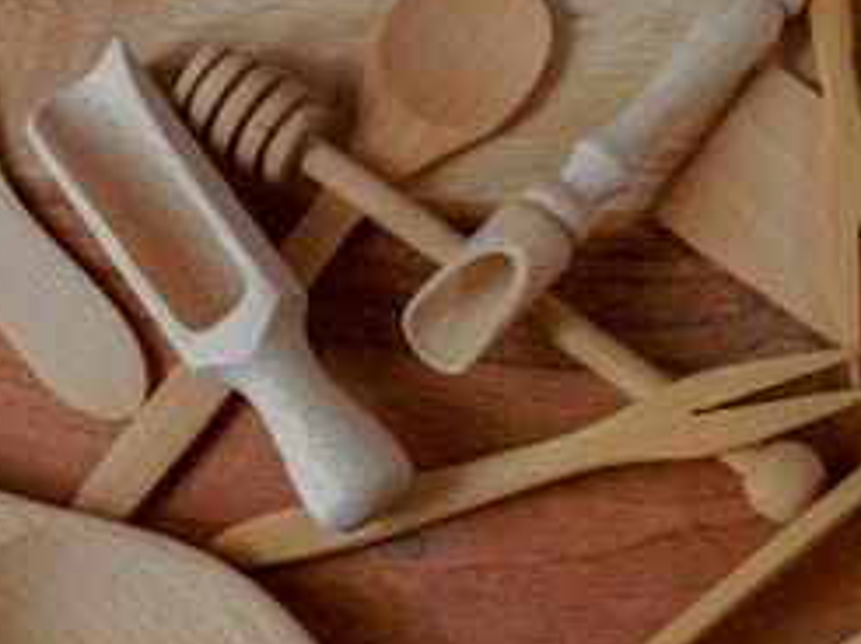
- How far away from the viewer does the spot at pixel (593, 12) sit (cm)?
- 73.7cm
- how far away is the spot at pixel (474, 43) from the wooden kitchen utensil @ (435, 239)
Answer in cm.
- 4.6cm
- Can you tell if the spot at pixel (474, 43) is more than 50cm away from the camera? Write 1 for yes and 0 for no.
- 1
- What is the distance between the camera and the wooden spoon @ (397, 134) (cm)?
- 73.0cm
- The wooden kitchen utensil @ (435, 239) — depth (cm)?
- 71.2cm
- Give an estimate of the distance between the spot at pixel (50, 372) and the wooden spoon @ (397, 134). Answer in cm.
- 8.5cm
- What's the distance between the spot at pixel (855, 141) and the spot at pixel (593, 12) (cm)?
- 6.2cm
